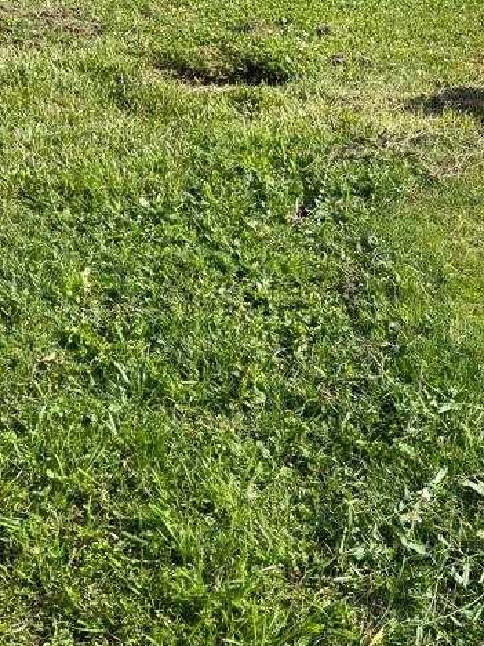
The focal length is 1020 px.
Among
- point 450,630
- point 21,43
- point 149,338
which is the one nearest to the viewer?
point 450,630

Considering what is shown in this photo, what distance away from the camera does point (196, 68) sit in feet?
21.1

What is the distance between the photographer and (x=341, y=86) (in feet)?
20.0

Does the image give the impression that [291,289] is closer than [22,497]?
No

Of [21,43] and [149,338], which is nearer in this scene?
[149,338]

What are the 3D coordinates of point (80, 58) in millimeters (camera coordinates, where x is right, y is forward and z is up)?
(-992, 6465, 1626)

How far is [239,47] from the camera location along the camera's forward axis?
21.5 feet

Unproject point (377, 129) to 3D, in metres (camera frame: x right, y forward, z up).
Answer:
(0.73, 5.53, 1.04)

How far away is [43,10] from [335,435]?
4.88 meters

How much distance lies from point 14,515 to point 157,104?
323 centimetres

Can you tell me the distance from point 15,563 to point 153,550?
1.36 ft

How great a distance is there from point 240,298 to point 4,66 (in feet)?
9.54

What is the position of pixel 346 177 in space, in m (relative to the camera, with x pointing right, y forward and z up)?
(0.52, 5.07, 0.71)

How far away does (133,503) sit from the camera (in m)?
3.27

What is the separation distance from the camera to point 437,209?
16.0ft

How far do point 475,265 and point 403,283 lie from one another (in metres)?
0.38

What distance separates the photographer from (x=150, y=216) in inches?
191

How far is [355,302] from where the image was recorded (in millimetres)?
4219

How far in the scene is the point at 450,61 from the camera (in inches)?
252

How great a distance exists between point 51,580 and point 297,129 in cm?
321

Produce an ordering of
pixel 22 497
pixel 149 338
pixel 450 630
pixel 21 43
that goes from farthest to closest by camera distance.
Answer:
1. pixel 21 43
2. pixel 149 338
3. pixel 22 497
4. pixel 450 630

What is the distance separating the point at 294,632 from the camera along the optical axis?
2.80 metres

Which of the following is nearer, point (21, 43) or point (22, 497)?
point (22, 497)
